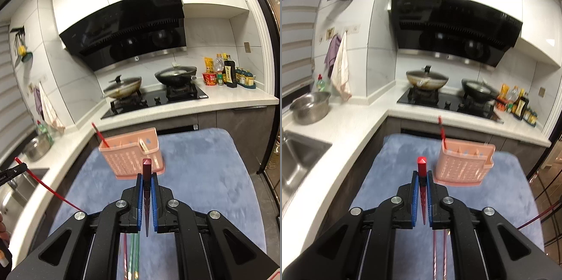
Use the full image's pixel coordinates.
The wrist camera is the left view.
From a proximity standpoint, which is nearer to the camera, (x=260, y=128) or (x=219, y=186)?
(x=219, y=186)

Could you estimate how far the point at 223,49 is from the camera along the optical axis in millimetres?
849

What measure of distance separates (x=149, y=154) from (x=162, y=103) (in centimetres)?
53.0

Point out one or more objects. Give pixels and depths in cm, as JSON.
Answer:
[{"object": "pink basket", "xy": [132, 157], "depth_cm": 40.8}, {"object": "maroon chopstick", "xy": [146, 170], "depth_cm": 10.0}]

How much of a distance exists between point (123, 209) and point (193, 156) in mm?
441

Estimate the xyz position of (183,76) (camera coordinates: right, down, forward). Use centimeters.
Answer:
(27.1, -41.1, 75.5)

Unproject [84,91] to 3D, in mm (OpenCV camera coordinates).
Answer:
(-481, -422, 1036)

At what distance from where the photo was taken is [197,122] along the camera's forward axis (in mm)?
742

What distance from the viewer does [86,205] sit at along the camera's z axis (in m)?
0.417

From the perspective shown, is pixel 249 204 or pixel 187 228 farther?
pixel 249 204

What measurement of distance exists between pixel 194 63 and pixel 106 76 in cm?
86.0

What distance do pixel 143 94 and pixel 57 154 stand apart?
87.6cm

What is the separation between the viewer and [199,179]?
372 millimetres

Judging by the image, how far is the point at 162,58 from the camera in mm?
1042

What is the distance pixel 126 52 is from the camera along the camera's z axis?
96.4 centimetres

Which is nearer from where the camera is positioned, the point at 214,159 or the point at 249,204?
the point at 249,204

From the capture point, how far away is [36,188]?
1.563 feet

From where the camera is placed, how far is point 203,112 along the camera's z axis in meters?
0.696
